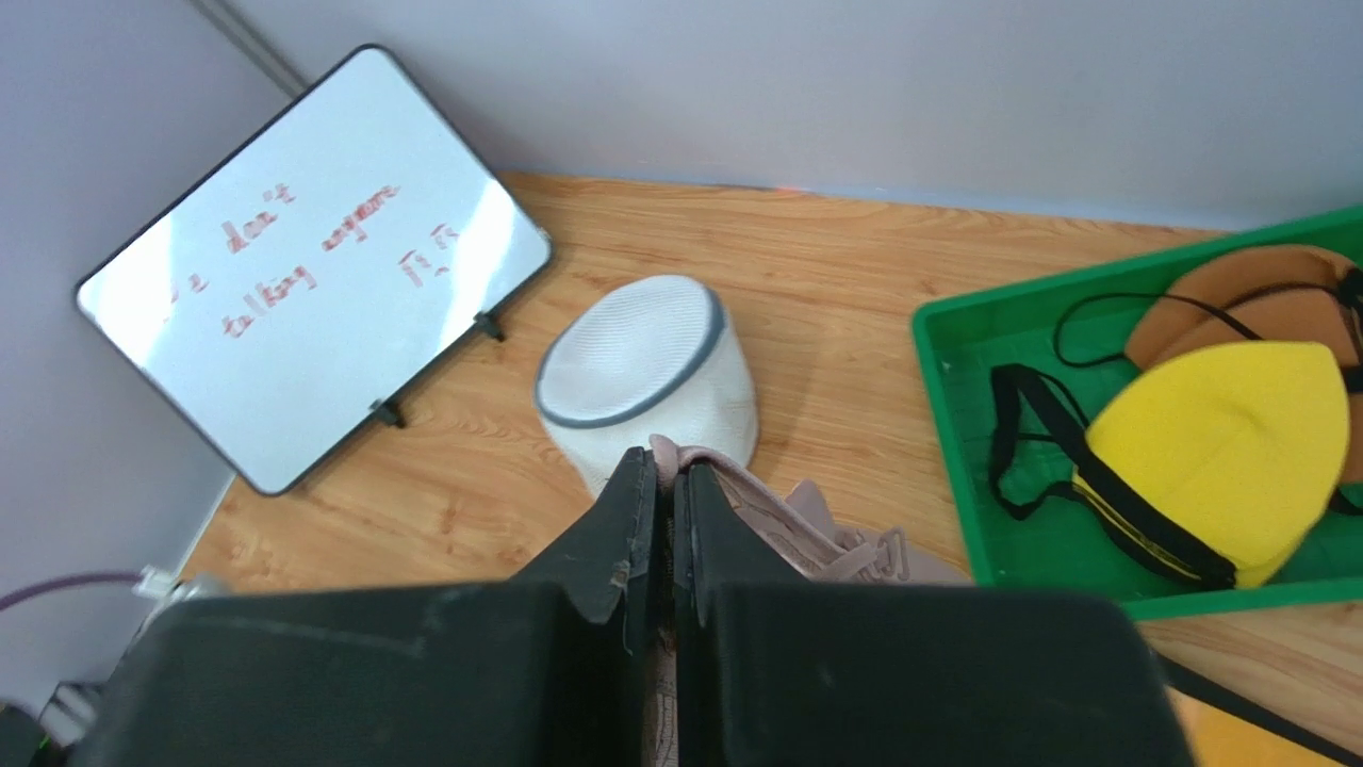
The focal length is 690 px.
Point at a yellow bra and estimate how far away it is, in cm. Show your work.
Position in the image: (1233, 449)
Opposite edges: (1165, 361), (1178, 580)
Span in pixels = sqrt((1178 - 1165)^2 + (580 - 361)^2) = 219 px
Physical span ≈ 14.3 cm
Depth = focal length * physical span / span in pixels = 690 * 14.3 / 219 = 45.1 cm
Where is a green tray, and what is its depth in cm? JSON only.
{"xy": [961, 344], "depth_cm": 56.1}
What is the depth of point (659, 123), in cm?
68.6
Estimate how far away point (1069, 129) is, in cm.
52.4
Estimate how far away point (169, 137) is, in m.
0.742
